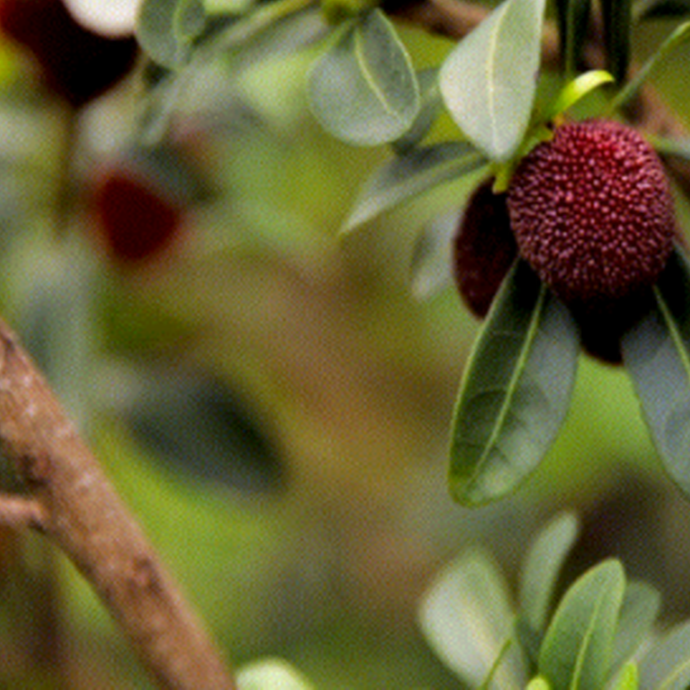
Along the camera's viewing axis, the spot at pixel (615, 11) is 304 millimetres out.
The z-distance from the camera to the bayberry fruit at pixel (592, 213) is 276 millimetres.
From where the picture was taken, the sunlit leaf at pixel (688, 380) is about 284 millimetres away.
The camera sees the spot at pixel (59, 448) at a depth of 294 millimetres.
